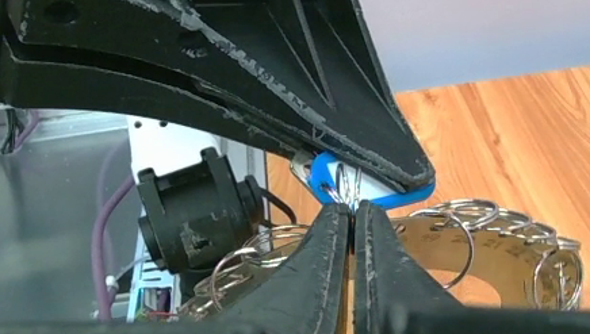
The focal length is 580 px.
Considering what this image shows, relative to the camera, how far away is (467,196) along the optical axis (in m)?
0.578

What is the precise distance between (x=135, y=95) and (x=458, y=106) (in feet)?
1.877

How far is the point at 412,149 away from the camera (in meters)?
0.179

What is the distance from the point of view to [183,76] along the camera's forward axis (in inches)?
6.67

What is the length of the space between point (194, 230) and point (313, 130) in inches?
10.48

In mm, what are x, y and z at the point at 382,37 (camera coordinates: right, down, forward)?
(111, -164, 719)

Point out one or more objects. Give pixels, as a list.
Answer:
- keyring (539, 231)
- blue key (366, 187)

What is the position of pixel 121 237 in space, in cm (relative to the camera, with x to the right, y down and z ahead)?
(-17.1, 6.9, 60.0)

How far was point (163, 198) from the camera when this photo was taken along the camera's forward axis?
422 mm

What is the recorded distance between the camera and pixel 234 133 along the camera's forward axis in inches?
6.98

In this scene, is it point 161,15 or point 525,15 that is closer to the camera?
point 161,15

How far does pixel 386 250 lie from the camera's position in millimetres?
107

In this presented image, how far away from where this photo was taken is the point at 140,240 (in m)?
0.587

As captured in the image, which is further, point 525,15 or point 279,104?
point 525,15

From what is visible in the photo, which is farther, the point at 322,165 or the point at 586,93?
the point at 586,93

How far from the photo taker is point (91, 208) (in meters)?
0.634

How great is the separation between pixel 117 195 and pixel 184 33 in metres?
0.474

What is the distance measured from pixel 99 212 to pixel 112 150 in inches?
3.88
